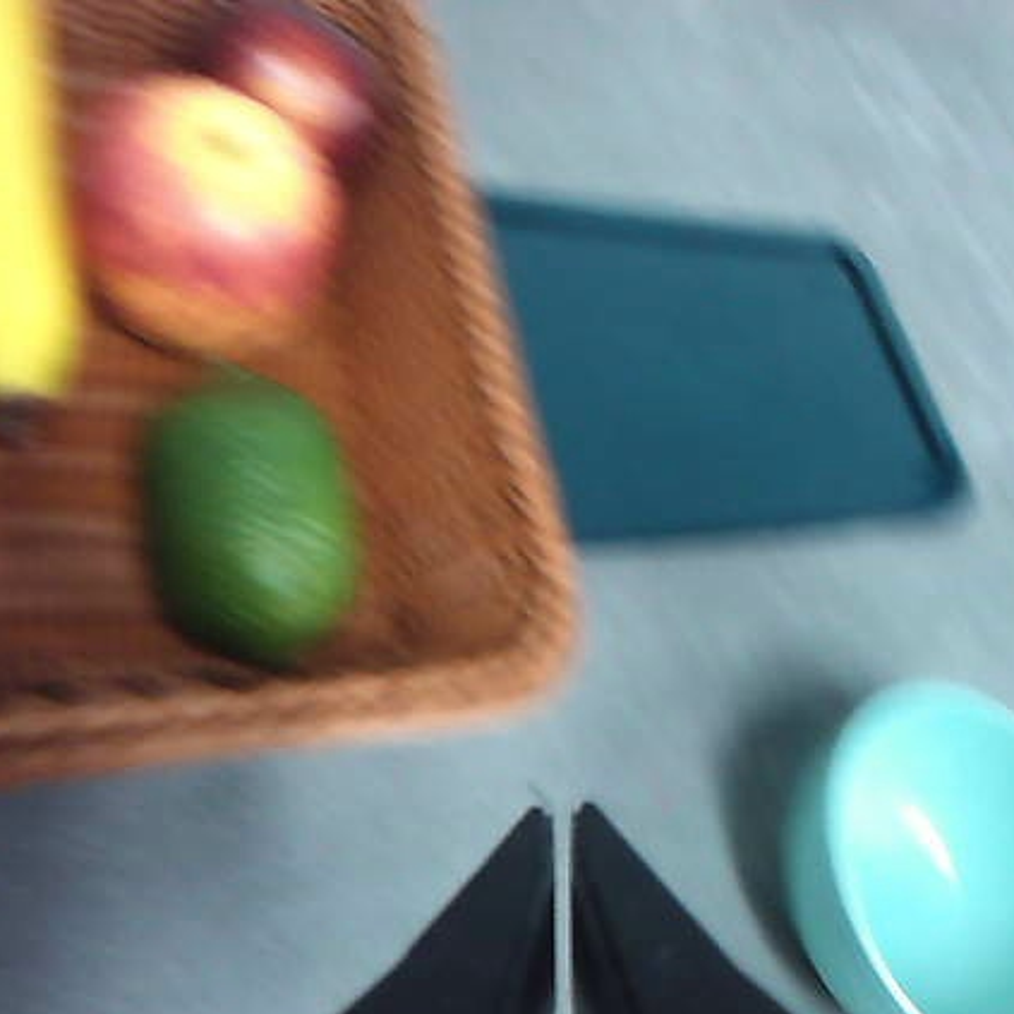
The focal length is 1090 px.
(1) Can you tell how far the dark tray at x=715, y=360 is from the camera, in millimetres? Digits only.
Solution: 475
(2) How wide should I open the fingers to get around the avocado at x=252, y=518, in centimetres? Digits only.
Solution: 5.4
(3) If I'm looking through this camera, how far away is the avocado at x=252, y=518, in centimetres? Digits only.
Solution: 27.3
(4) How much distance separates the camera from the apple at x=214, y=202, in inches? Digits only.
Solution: 11.6
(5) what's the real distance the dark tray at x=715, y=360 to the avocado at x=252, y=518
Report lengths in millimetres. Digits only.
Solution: 260
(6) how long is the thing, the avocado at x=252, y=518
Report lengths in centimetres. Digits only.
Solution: 8.3
